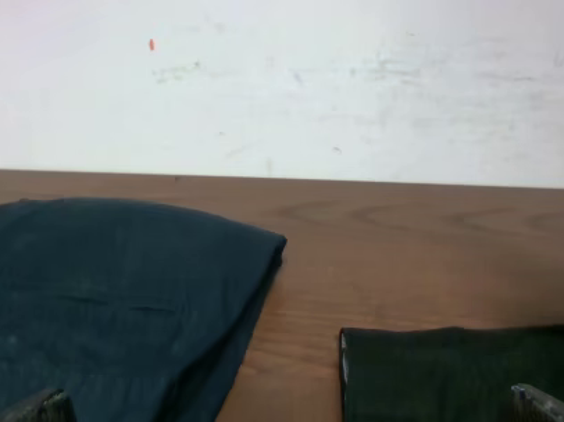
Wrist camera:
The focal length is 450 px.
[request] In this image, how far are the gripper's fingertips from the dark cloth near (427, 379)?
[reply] 23.4cm
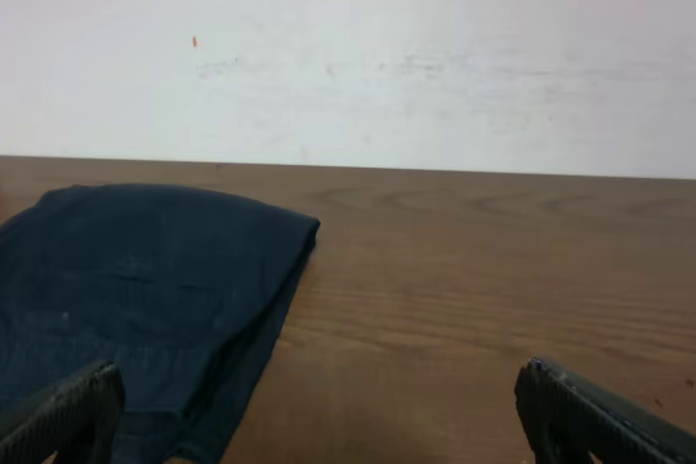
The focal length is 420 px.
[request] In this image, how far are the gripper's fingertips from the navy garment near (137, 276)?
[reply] 26.1cm
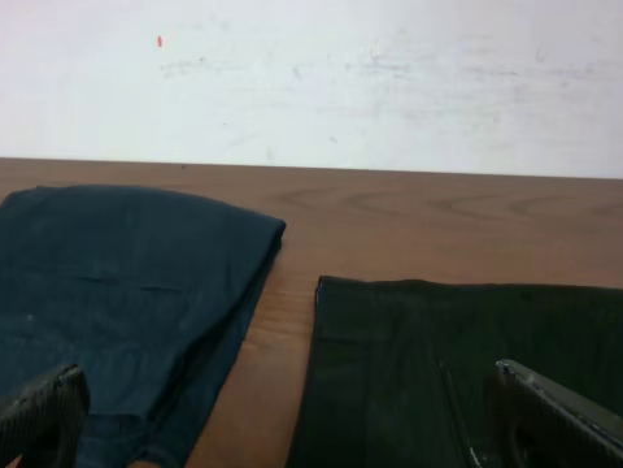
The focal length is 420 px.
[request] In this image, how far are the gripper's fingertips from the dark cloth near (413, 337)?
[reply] 24.5cm
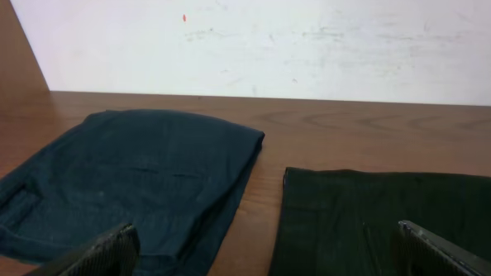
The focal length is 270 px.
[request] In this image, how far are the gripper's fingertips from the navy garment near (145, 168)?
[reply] 26.3cm
